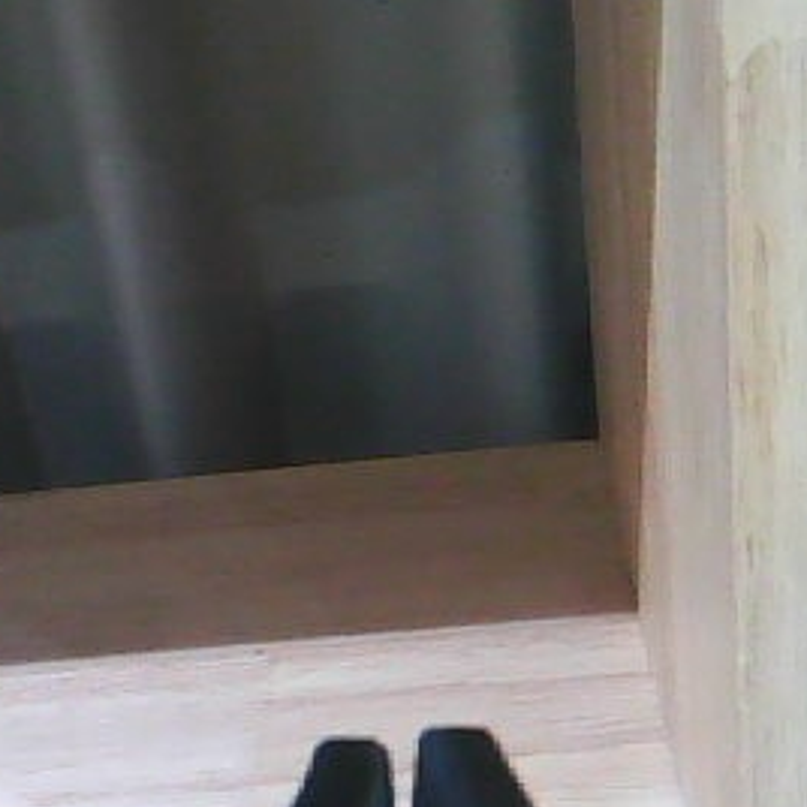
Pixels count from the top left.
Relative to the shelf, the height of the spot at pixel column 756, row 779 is 0.07 m.
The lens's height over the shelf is 0.25 m.
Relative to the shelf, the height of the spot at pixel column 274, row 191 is 0.09 m.
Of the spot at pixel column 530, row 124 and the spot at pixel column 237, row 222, the spot at pixel column 530, row 124 is higher.
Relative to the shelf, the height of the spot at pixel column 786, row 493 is 0.13 m.
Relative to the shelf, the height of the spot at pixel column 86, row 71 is 0.14 m.
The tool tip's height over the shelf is 0.17 m.
